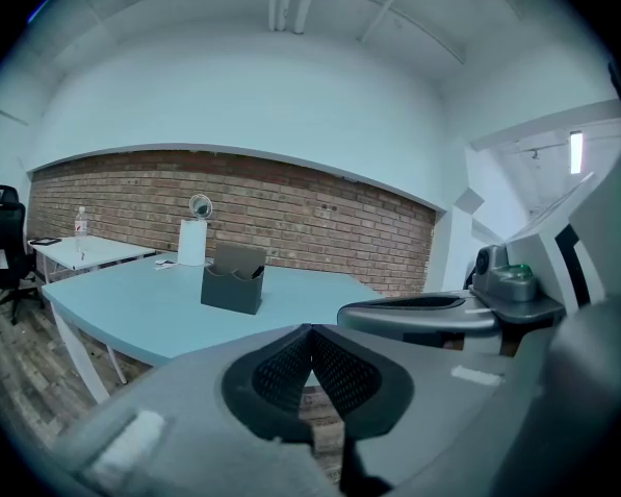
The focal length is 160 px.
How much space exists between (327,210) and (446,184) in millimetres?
1191

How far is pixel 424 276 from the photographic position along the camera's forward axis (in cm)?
127.8

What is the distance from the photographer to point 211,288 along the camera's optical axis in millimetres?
356

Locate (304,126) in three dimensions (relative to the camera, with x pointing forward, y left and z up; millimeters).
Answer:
(798, 34, 725)

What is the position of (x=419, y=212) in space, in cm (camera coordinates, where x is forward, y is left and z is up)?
(119.9, -95.3, 31.9)

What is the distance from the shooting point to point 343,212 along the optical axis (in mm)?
1036

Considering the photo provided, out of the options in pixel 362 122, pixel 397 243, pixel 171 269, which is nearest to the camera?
pixel 171 269

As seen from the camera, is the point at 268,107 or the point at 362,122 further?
the point at 362,122

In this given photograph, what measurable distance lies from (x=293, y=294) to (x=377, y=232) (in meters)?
0.830

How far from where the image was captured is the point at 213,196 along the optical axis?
83.9 centimetres

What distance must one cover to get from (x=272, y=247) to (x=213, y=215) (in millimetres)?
411

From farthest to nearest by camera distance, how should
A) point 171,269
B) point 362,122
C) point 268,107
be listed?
point 362,122, point 268,107, point 171,269

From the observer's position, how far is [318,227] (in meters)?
1.006

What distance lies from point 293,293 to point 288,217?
53.7 cm

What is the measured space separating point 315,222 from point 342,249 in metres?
0.262

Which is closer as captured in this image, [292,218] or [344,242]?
[292,218]

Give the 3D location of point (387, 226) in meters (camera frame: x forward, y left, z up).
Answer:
(1.128, -0.588, 0.168)

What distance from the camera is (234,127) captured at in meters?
0.707

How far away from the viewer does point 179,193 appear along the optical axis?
0.782 metres

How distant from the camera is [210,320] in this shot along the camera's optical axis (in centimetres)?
29.8

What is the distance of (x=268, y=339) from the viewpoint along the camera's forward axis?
0.082 m

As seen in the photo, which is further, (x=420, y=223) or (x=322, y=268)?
(x=420, y=223)

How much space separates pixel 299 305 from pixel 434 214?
151.7 centimetres
